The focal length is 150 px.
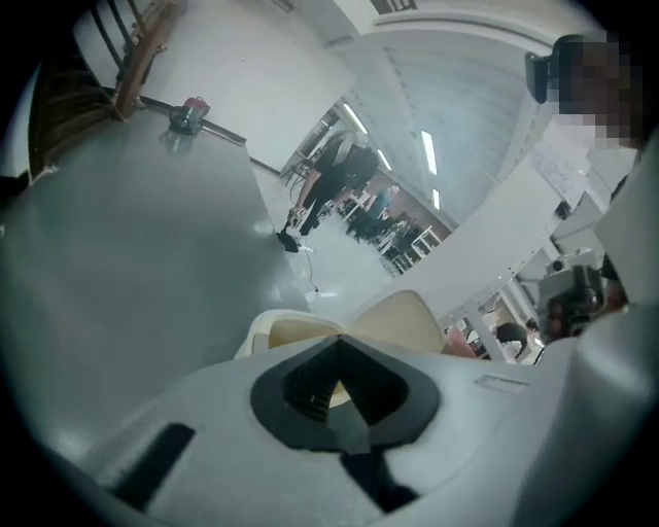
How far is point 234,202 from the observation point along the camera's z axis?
1.109 m

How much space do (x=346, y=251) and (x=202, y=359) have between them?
112.72 inches

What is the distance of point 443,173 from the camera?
2.958 m

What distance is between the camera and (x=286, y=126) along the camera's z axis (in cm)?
244.9

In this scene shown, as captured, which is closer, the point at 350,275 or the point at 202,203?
the point at 202,203

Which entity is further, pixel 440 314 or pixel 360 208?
pixel 360 208

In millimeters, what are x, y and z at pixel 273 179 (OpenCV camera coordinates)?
(-1274, -1737, 2937)

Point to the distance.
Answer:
(330, 190)

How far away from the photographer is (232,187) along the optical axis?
3.984 feet

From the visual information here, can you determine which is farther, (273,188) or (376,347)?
(273,188)

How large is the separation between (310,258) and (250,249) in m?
1.145

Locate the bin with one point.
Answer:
[293,328]

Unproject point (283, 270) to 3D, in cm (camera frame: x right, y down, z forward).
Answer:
(-34.8, 5.7, 104.9)

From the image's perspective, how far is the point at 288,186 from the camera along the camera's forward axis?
127.99 inches

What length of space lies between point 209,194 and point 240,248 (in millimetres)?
572

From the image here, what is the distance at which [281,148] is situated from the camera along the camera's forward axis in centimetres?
280.3

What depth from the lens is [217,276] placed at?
64.5cm

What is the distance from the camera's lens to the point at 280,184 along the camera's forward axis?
3001 millimetres

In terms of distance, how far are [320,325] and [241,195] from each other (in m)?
1.418
